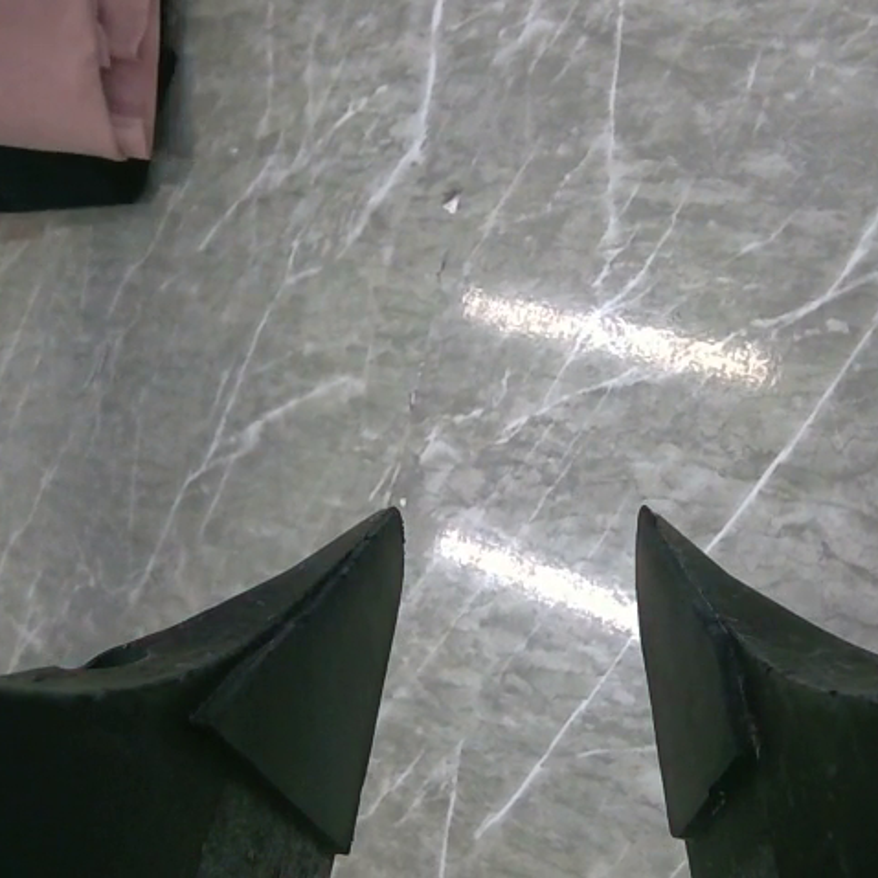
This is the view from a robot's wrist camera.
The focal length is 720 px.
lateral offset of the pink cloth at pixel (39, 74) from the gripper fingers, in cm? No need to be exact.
left 28cm
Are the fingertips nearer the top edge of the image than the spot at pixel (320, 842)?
yes
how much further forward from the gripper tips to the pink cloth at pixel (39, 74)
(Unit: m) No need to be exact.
about 0.33m
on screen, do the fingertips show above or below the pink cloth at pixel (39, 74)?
below
